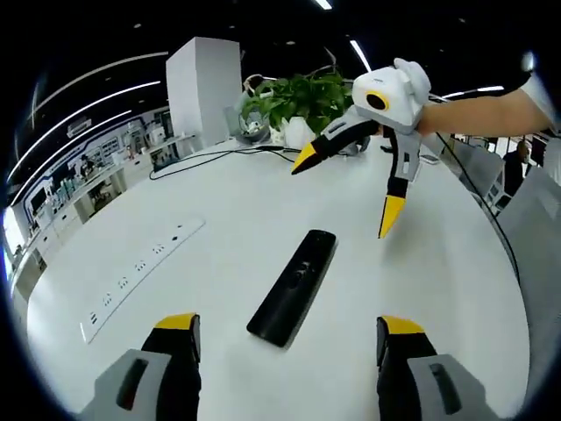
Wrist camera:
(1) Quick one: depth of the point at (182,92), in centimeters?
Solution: 202.0 cm
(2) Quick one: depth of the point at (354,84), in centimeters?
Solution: 15.4 cm
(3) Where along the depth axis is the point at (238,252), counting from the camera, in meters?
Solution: 0.236 m
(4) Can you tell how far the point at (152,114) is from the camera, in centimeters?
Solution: 291.1 cm
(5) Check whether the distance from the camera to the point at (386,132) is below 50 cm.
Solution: yes
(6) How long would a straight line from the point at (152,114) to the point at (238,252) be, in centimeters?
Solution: 504.9 cm
